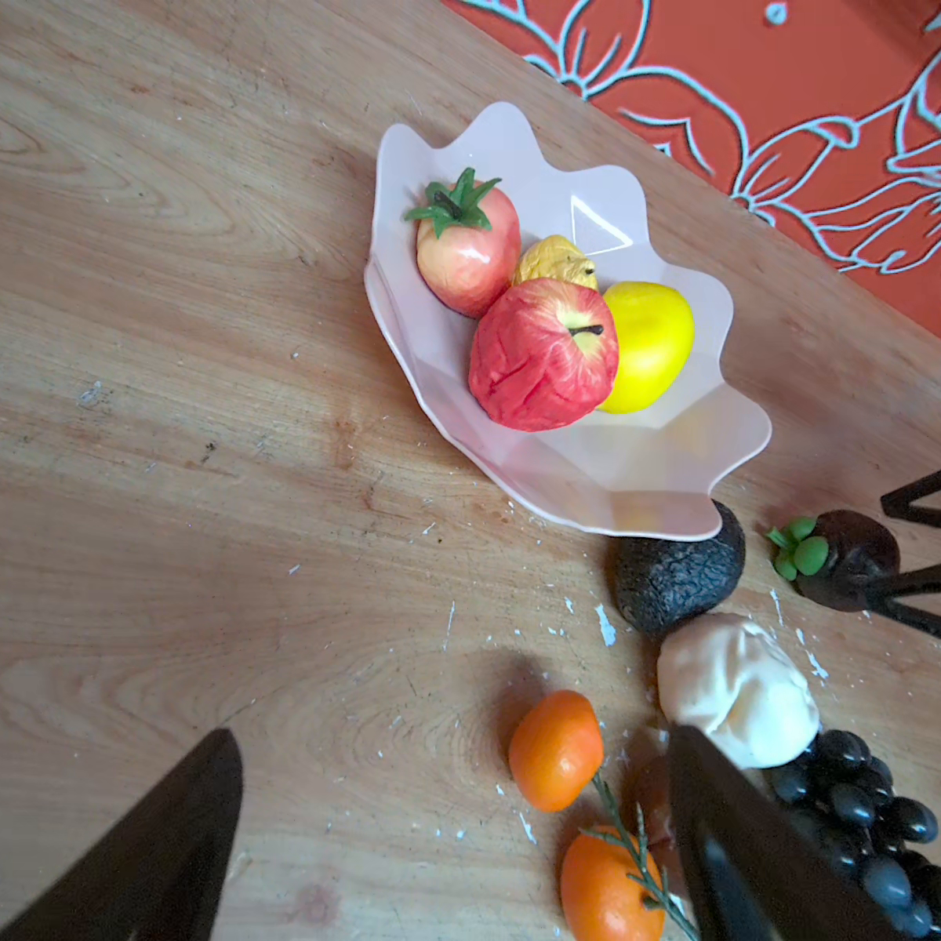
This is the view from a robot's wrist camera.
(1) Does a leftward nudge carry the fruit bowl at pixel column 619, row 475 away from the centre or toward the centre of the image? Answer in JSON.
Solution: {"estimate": "toward the centre"}
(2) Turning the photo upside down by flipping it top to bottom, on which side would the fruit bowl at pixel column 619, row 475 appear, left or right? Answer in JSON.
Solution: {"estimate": "right"}
